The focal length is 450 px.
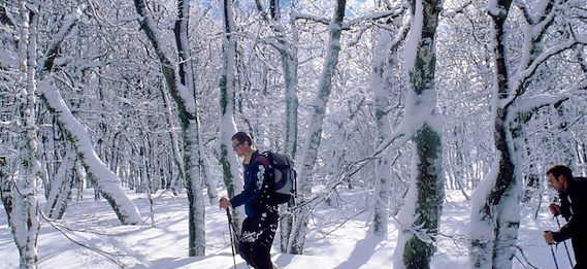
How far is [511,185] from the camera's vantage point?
4.79 metres

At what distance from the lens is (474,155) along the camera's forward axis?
96.0ft

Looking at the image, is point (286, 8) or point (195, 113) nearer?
point (195, 113)

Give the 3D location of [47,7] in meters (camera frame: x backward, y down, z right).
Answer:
(-12.18, -3.35, -6.52)

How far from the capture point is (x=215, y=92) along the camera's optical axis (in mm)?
27410

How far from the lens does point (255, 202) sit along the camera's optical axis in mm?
5216

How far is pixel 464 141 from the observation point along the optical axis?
935 inches

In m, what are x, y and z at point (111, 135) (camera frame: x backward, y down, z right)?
(-23.07, 0.09, -9.31)

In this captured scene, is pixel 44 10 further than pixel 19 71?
Yes

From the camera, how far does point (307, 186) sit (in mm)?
8647

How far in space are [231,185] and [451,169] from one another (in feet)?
80.0

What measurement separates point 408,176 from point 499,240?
13.4m

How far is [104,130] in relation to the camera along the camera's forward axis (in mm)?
22448

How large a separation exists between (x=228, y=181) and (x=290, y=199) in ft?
9.33

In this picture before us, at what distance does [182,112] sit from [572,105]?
12.2 meters

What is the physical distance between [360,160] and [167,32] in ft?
52.9

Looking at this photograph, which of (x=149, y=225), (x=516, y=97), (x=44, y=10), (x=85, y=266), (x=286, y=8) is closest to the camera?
(x=516, y=97)

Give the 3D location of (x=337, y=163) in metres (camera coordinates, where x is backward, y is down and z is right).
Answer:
(-18.58, 1.23, 1.85)

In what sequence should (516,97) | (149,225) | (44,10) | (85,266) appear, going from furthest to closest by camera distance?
(149,225) → (44,10) → (85,266) → (516,97)

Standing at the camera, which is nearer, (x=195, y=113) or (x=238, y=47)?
(x=195, y=113)

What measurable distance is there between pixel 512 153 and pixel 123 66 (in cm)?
1328

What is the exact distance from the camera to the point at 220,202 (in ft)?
16.3

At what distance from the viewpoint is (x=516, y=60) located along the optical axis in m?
12.8
